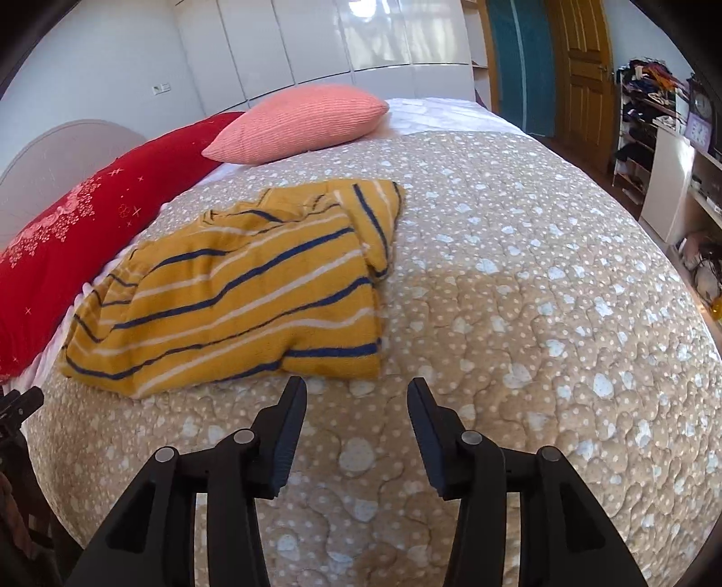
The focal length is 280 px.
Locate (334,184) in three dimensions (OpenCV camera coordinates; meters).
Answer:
(-0.025, -0.143, 0.292)

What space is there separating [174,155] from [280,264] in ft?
2.245

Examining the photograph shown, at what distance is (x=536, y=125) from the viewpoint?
75.98 inches

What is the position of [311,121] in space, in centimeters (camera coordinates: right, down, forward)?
(-8.3, -35.5, 42.7)

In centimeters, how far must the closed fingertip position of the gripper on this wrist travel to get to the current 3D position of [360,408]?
1.4

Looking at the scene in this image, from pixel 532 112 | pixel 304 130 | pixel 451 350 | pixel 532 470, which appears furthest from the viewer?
pixel 532 112

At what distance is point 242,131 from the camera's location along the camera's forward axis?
17.61 inches

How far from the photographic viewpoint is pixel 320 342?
14.7 cm

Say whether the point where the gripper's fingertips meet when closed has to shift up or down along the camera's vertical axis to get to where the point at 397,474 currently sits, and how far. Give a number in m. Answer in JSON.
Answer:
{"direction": "down", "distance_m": 0.037}

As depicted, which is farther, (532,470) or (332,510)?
(332,510)

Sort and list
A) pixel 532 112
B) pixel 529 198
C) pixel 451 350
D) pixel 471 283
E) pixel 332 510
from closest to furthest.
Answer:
pixel 332 510 < pixel 451 350 < pixel 471 283 < pixel 529 198 < pixel 532 112

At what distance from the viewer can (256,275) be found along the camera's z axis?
6.89 inches

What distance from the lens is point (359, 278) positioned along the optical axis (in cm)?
16.2

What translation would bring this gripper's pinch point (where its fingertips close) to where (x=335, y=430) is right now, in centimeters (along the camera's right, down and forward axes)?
(-1.1, 2.3, -0.1)

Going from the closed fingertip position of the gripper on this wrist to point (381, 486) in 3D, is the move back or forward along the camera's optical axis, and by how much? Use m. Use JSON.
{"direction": "back", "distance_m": 0.023}

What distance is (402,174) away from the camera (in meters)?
0.321

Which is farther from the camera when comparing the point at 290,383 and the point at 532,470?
the point at 290,383

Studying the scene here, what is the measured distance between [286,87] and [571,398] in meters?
2.187

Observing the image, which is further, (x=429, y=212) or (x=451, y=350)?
(x=429, y=212)

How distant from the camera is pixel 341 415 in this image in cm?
13.4

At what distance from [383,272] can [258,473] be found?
0.498 feet

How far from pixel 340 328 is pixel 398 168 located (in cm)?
28.3

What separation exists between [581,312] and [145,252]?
480 mm

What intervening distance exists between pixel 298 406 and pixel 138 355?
151mm

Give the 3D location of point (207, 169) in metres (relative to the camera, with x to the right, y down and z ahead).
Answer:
(-0.448, -0.427, 0.671)

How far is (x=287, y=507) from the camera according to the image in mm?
104

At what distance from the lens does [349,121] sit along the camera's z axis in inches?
16.66
